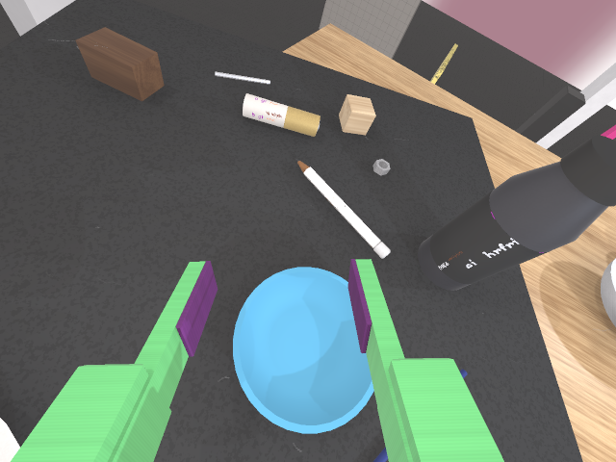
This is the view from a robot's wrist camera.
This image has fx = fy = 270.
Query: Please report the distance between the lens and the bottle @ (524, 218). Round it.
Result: 5 in
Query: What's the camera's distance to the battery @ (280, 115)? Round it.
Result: 9 in
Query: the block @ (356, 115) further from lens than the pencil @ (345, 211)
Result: yes
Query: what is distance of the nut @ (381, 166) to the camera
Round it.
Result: 10 in
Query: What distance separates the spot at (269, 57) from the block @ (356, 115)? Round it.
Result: 5 in
